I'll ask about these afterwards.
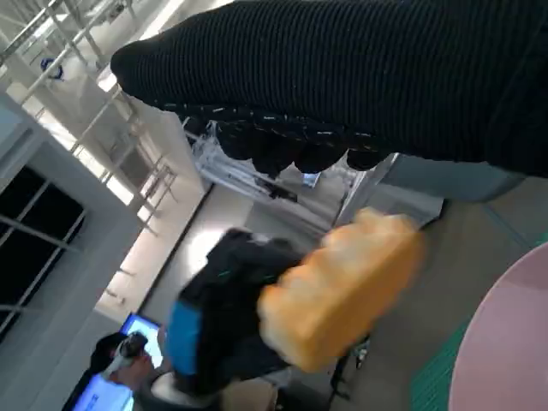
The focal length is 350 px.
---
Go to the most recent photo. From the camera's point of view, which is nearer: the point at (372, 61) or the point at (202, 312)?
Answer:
the point at (372, 61)
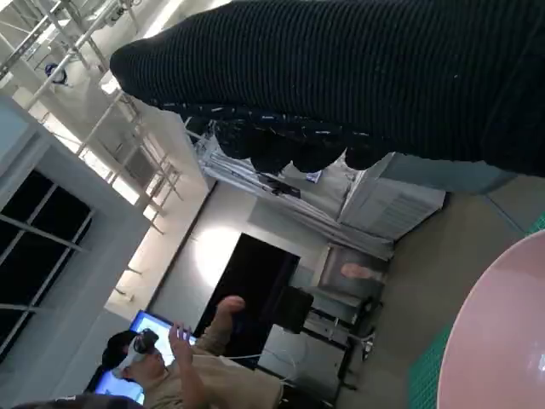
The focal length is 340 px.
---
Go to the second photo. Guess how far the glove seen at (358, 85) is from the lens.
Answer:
about 0.071m
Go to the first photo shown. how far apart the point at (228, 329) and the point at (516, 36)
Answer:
about 0.183m
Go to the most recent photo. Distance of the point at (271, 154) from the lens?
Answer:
about 0.126m
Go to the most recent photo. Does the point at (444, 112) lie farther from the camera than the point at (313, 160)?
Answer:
no
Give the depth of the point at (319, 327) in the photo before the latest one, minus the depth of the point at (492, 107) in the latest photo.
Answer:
0.044m
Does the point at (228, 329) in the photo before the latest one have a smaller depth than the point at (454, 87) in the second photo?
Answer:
no
